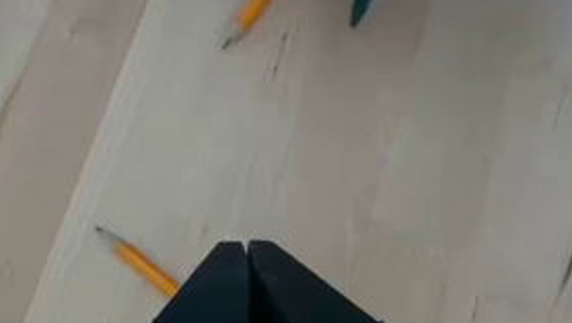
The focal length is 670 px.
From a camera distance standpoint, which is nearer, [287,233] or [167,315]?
[167,315]

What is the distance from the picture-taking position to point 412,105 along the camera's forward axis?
347mm

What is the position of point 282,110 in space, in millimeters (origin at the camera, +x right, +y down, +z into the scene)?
(-3, -26, 339)

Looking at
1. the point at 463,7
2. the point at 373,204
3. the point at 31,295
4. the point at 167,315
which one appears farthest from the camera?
the point at 463,7

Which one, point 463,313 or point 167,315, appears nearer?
point 167,315

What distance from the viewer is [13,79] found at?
12.85 inches

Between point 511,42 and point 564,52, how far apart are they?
2.7 cm

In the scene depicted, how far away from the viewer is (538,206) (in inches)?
13.52

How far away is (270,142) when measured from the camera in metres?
0.335

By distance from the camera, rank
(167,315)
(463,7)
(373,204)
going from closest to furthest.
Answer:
(167,315) → (373,204) → (463,7)

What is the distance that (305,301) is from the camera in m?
0.082

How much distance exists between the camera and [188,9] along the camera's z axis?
0.345 metres

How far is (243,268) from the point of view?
0.092m

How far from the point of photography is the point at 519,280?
13.17 inches

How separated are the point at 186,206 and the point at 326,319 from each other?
25.3 centimetres

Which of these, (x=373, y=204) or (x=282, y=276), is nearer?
(x=282, y=276)

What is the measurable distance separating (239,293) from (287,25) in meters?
0.279

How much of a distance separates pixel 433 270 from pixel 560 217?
68 millimetres

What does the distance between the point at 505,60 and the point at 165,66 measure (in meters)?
0.172

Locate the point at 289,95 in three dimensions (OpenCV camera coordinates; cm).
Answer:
(0.0, -3.3, 34.1)

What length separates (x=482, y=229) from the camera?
33.8cm

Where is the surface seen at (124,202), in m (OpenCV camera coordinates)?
(-0.080, 0.020, 0.321)

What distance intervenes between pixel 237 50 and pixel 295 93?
37 millimetres
